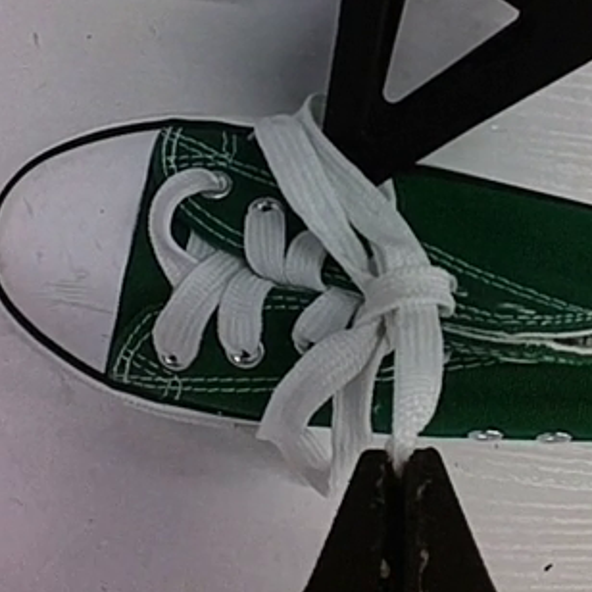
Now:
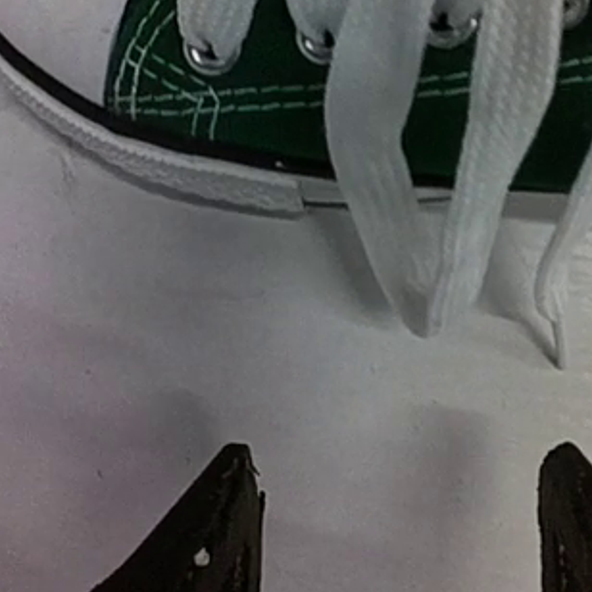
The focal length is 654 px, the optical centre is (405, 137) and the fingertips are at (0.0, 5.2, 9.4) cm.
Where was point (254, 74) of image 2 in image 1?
[202, 370]
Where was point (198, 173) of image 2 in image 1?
[168, 411]
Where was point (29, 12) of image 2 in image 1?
[49, 313]
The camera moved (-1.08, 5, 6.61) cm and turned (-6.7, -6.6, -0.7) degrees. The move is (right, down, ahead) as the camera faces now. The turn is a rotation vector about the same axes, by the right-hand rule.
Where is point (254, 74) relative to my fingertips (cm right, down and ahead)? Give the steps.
Same point in image 1: (202, 370)
Lens distortion: too large to triangulate
Depth by eye ≈ 9.8 cm
Right of the camera = (x − centre x) × depth ÷ focal length = (254 − 405) × 9.8 ÷ 654 = -2.3 cm
Down from the camera = (y − centre y) × depth ÷ focal length = (74 − 137) × 9.8 ÷ 654 = -0.9 cm
From the fingertips = (right, down, depth) − fingertips = (-2.3, -0.9, 9.8) − (0.0, 5.2, 9.4) = (-2.3, -6.1, 0.4) cm
Would the fingertips close on that exact spot? no
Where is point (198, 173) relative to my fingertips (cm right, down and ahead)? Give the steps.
Same point in image 1: (168, 411)
Lens distortion: too large to triangulate
Depth by eye ≈ 11.3 cm
Right of the camera = (x − centre x) × depth ÷ focal length = (198 − 405) × 11.3 ÷ 654 = -3.6 cm
Down from the camera = (y − centre y) × depth ÷ focal length = (173 − 137) × 11.3 ÷ 654 = 0.6 cm
From the fingertips = (right, down, depth) − fingertips = (-3.6, 0.6, 11.3) − (0.0, 5.2, 9.4) = (-3.6, -4.6, 1.9) cm
Would the fingertips close on that exact spot? no
